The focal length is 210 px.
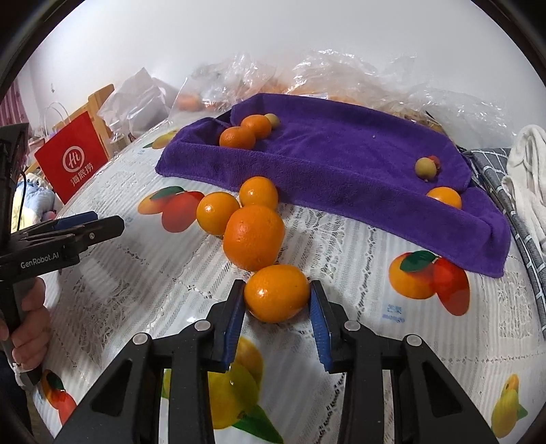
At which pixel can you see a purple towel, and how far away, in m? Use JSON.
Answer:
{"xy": [341, 161], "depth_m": 0.216}

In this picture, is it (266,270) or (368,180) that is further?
(368,180)

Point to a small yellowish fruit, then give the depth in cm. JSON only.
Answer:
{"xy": [426, 167], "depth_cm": 18.5}

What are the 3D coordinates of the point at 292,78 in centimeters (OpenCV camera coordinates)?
(2.9, -28.4, 31.3)

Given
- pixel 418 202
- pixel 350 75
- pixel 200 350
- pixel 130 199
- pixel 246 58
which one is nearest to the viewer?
pixel 200 350

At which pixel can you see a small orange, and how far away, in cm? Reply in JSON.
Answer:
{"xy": [276, 293], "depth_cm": 10.4}

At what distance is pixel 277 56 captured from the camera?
0.330 m

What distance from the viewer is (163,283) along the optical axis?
134mm

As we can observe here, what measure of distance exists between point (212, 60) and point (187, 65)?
0.095 m

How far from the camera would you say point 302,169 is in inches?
6.15

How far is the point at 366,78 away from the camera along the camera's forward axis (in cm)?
27.6

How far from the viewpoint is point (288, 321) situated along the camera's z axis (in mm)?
117

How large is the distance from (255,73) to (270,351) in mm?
434

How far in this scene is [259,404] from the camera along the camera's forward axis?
8.6 cm

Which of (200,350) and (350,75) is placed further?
(350,75)

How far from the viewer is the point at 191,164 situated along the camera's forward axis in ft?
0.656

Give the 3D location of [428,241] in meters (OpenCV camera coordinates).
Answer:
(0.124, 0.007, 0.140)

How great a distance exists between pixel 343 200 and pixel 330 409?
0.146m

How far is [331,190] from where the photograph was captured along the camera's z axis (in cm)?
15.8
